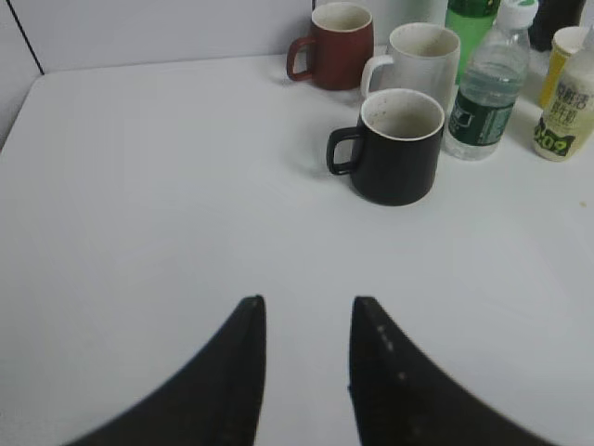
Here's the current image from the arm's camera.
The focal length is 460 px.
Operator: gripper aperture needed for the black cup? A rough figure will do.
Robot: around 11 centimetres
